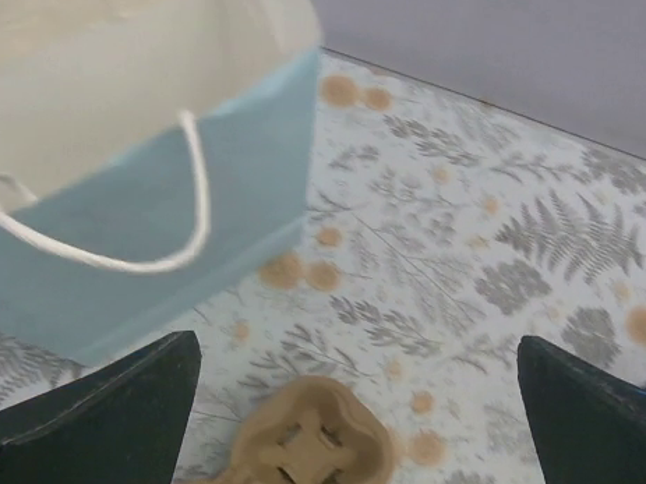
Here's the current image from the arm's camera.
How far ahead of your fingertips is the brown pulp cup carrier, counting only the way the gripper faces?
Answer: 8.6 centimetres
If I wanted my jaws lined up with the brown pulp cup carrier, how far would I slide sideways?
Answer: 3.8 centimetres to the left
